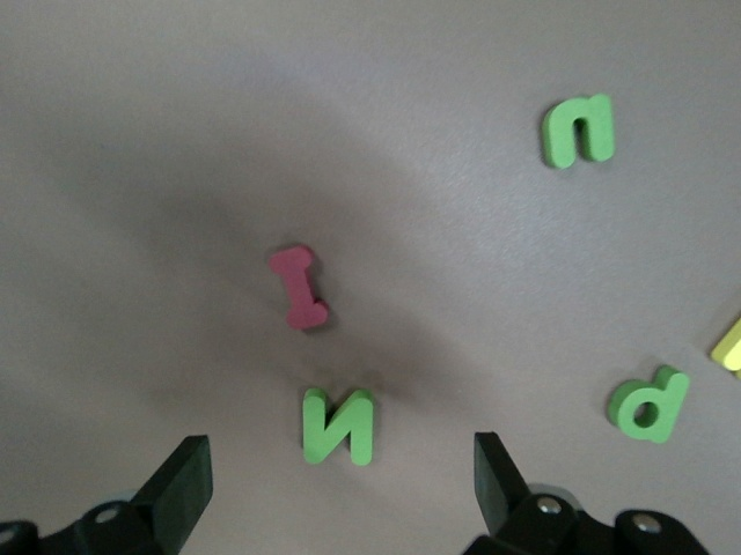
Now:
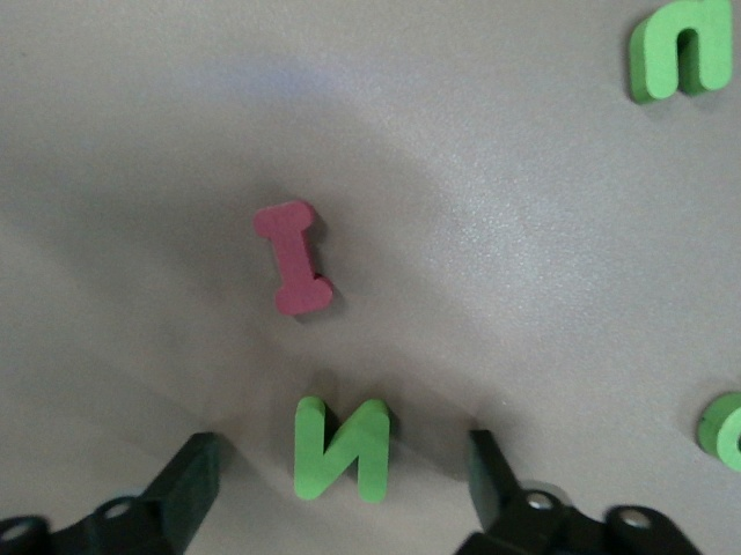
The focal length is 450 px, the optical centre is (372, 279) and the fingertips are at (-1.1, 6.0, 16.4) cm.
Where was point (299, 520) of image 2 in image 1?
[307, 480]
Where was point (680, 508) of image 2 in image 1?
[595, 468]
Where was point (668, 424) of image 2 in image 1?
[585, 405]
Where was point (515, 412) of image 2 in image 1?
[469, 397]
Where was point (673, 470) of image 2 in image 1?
[590, 439]
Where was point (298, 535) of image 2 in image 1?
[306, 491]
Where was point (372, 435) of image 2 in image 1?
[360, 417]
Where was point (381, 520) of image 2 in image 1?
[370, 479]
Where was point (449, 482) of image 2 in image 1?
[421, 450]
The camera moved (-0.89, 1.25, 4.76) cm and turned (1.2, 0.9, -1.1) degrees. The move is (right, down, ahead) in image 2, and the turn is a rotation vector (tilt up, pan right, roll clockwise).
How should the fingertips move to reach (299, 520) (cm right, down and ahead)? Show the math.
Same point in image 1: (307, 480)
Lens distortion: small
Without the rotation = (307, 480) rotated by (-1.2, -0.9, 1.1) degrees = (295, 491)
Shift in y = 491 − 520 = -29 px
Pixels from centre = 491 − 279 = 212 px
Depth = (focal length × move down − pixels from centre × move ahead) ÷ shift = (450 × 1.25 − 212 × 4.76) ÷ (-29) = (562.5 − 1009.12) ÷ (-29) = -446.62 ÷ (-29) = 15.4 cm
Right of the camera ≈ -2.5 cm
Down from the camera ≈ 8.4 cm
From the fingertips = (right, down, depth) − fingertips = (-2.5, 8.4, 15.4) − (-1.1, 6.0, 16.4) = (-1.4, 2.4, -1.0) cm
Between the fingers? no
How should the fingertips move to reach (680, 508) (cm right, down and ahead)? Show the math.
Same point in image 1: (595, 468)
Lens distortion: small
Without the rotation = (595, 468) rotated by (-1.2, -0.9, 1.1) degrees = (584, 482)
Shift in x = 584 − 680 = -96 px
Pixels from centre = 584 − 372 = 212 px
Depth = (focal length × move right − pixels from centre × move ahead) ÷ shift = (450 × (-0.89) − 212 × 4.76) ÷ (-96) = (-400.5 − 1009.12) ÷ (-96) = -1409.62 ÷ (-96) = 14.7 cm
Right of the camera ≈ 10.2 cm
Down from the camera ≈ 7.6 cm
From the fingertips = (right, down, depth) − fingertips = (10.2, 7.6, 14.7) − (-1.1, 6.0, 16.4) = (11.3, 1.6, -1.7) cm
Between the fingers? no
